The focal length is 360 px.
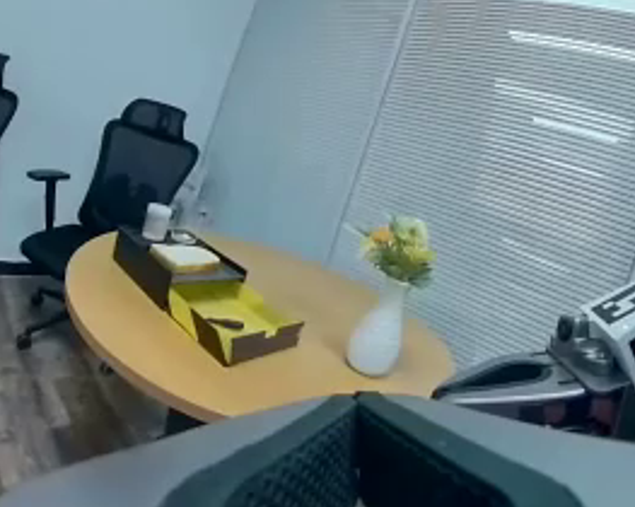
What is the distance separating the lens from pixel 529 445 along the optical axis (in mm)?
71

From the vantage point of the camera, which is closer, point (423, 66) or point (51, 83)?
point (423, 66)

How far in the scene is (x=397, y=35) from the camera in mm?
1366

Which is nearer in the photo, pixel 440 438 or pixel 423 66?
pixel 440 438

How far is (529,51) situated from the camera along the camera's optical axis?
3.437 ft

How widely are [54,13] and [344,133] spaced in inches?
63.59

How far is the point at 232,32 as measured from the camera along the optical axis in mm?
2049

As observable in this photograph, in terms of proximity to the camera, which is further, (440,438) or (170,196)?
(170,196)

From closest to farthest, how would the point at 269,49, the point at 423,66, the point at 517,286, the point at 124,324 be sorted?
the point at 124,324 → the point at 517,286 → the point at 423,66 → the point at 269,49

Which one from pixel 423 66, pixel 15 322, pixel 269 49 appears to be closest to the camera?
pixel 423 66

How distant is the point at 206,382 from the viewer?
0.540m

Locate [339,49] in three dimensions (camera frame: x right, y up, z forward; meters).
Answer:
(0.094, 0.961, 1.550)

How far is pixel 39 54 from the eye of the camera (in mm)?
1439

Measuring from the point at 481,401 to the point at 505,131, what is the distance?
1169 mm

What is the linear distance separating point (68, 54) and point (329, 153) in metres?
1.473

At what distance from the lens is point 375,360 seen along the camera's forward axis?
0.712 meters

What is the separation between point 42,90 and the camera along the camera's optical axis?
1.523 m

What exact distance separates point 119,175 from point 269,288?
1231mm

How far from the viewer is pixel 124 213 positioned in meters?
1.716

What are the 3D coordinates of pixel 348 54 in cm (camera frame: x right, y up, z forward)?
(13.7, 91.7, 151.8)

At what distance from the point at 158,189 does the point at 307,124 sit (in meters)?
0.819

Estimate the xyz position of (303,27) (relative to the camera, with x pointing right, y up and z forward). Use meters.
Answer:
(-0.091, 1.182, 1.694)

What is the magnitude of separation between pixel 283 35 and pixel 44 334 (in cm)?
193.7
